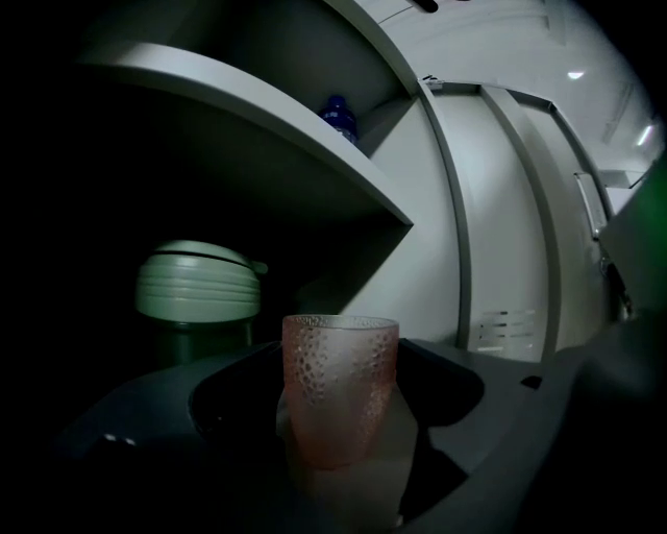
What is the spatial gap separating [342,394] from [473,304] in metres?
0.12

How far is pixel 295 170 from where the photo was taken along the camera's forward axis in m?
0.10

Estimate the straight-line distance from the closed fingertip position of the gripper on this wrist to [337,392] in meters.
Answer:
0.05

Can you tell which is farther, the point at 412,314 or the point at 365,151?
the point at 365,151

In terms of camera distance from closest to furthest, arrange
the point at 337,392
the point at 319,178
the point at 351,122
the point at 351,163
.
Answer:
the point at 337,392, the point at 351,163, the point at 319,178, the point at 351,122

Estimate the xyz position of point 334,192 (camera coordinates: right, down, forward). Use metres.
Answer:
(-0.001, -0.065, 0.130)

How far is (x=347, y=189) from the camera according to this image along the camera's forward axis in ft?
0.40

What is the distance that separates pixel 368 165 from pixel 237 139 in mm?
86

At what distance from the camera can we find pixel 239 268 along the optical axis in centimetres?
8.5

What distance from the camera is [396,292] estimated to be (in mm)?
171

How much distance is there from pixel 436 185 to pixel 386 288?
133mm

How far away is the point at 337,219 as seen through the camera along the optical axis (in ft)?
0.63

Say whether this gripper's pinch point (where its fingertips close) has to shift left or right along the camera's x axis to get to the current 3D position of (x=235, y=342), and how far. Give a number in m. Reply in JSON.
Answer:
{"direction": "left", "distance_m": 0.068}

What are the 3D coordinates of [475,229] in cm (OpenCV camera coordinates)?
(12.5, -3.3, 11.1)

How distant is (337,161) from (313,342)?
9.5 centimetres

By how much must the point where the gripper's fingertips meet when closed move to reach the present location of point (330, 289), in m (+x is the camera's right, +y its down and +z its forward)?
(-0.015, -0.018, 0.132)

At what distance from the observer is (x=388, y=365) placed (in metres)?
0.07

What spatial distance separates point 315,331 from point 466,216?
148mm

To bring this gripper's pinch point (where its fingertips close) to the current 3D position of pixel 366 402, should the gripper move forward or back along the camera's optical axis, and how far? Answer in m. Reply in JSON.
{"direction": "back", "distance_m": 0.048}

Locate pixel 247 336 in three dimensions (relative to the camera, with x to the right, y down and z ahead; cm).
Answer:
(-5.8, 4.6, 9.1)

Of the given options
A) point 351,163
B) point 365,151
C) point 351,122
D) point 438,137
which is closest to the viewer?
point 351,163

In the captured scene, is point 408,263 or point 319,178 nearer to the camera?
point 319,178

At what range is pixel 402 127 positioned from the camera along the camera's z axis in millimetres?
175

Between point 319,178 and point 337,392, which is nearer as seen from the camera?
point 337,392

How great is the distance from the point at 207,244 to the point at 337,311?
0.19m

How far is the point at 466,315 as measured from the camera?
0.11 metres

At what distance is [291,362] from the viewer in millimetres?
67
